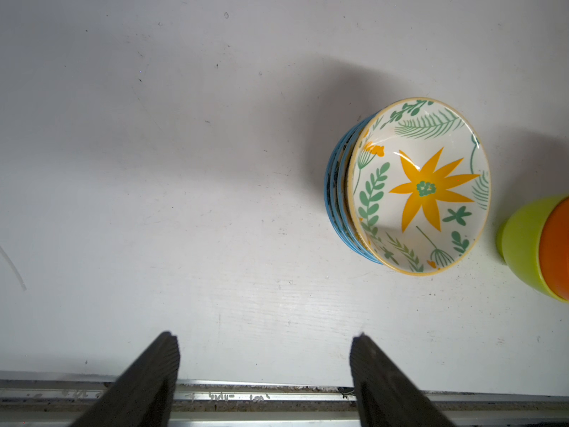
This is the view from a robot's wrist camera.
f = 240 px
TCP delta to the metal rail:
1 cm left, 20 cm down and 8 cm forward.
camera-to-lime green bowl at (524, 244) distance:
26 cm.
gripper move toward the floral yellow-flower bowl at (420, 185):
14 cm right, 1 cm up and 14 cm forward.
side offset from the gripper to the lime green bowl at (524, 244):
28 cm right.
